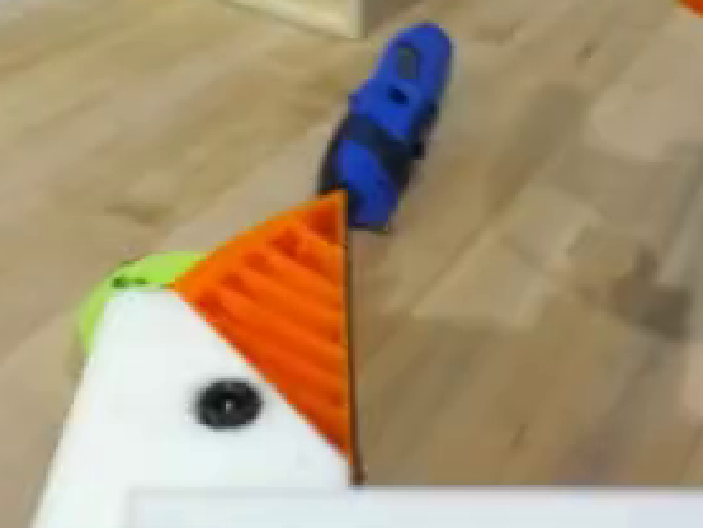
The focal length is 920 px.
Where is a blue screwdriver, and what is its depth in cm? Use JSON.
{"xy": [387, 128], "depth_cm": 53.0}
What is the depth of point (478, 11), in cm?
76.0
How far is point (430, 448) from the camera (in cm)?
38.6
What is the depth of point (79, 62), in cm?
65.8
